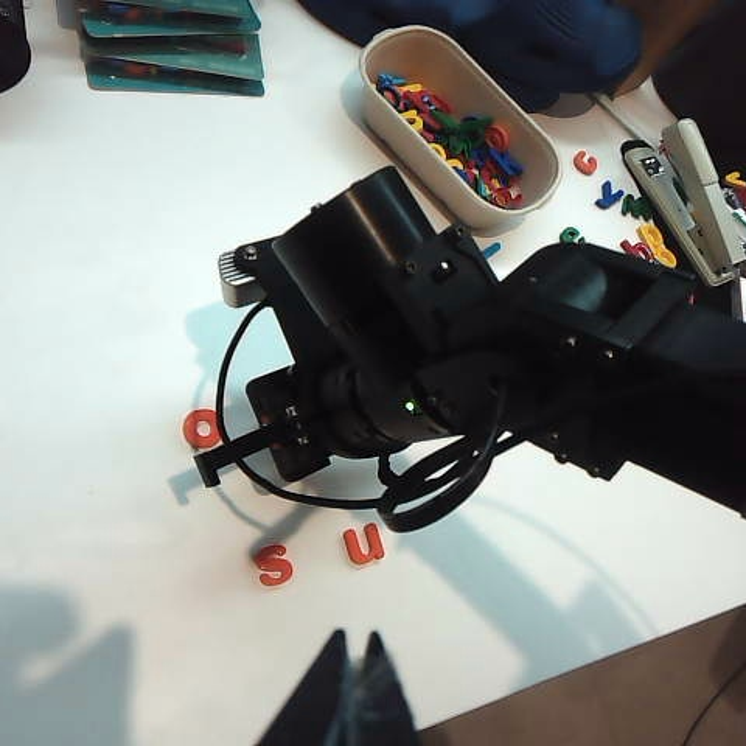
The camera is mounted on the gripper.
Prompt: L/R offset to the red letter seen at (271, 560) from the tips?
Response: 8.5 cm left

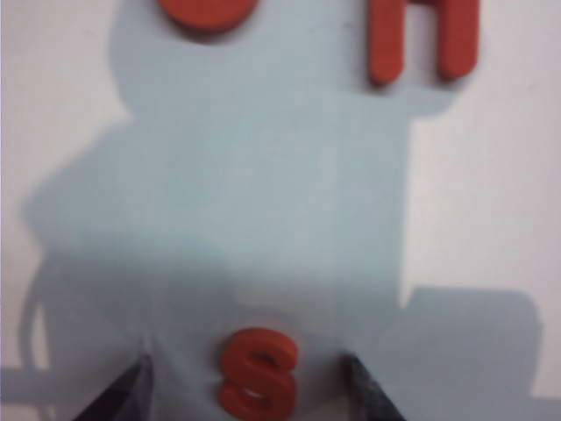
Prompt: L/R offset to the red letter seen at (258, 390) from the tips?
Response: 0.2 cm right

